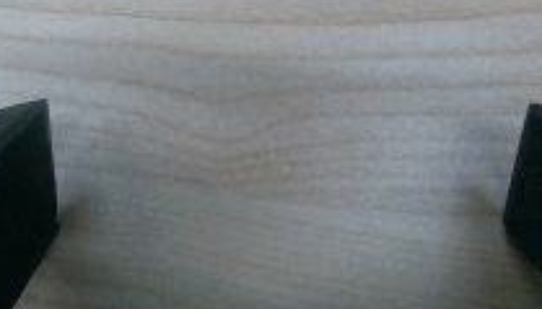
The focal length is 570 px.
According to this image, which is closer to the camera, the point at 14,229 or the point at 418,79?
the point at 14,229

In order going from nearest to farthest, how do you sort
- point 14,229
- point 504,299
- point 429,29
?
1. point 14,229
2. point 504,299
3. point 429,29

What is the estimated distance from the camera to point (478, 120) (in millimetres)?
112

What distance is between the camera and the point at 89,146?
105mm

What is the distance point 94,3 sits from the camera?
117 mm

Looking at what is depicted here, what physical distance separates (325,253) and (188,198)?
0.03m

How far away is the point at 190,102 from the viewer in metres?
0.11

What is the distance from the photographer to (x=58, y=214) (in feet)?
0.33

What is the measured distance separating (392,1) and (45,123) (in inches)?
3.08

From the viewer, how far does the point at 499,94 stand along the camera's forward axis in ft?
0.38

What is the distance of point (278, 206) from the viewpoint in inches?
4.05

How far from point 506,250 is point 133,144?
69 mm

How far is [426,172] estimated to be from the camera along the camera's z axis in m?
0.11

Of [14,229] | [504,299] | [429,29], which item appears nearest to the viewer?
[14,229]

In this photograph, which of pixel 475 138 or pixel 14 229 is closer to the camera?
pixel 14 229

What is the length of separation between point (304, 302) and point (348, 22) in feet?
0.19

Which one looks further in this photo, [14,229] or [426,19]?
[426,19]

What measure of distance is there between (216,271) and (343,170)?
1.17 inches

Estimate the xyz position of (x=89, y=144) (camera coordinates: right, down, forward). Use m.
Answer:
(-0.035, -0.002, 0.105)

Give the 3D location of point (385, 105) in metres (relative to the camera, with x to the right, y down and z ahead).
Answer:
(0.022, -0.010, 0.112)

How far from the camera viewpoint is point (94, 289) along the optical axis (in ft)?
0.31

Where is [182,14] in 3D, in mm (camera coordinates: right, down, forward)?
(-19, -30, 118)

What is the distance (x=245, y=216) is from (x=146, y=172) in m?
0.02
